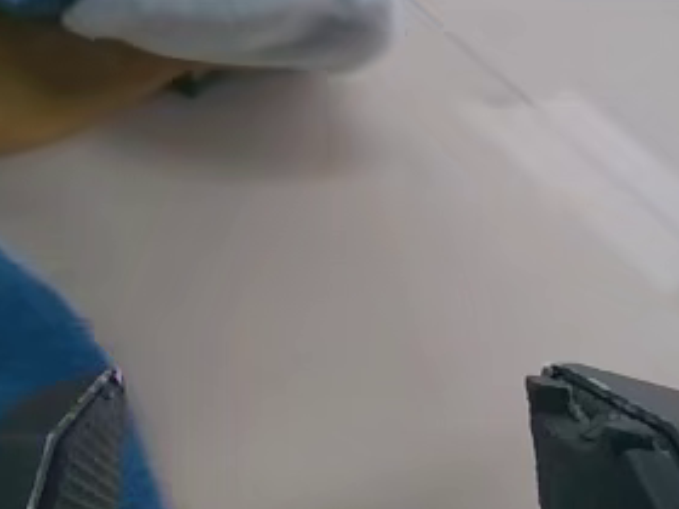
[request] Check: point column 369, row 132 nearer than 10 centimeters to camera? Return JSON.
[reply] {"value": false}
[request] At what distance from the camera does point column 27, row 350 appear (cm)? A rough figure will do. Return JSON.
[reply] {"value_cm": 17}
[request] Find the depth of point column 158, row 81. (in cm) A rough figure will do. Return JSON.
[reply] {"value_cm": 28}
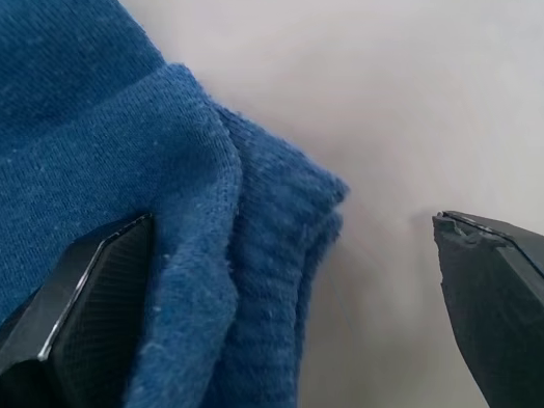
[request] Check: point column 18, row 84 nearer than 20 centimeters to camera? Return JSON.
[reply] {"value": true}
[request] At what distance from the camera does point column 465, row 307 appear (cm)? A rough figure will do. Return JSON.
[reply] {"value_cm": 8}
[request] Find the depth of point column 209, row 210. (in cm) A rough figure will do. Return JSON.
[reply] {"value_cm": 8}
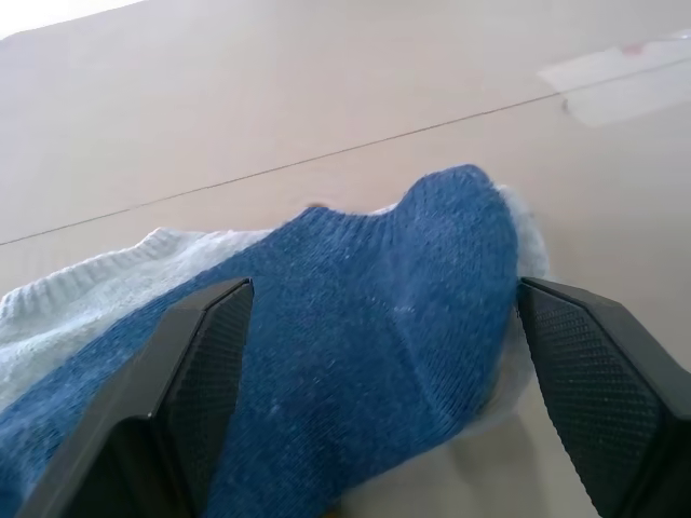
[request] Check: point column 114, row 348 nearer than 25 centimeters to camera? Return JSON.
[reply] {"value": true}
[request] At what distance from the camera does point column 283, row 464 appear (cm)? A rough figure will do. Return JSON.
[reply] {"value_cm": 10}
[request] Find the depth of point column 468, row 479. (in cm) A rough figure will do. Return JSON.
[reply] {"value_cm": 11}
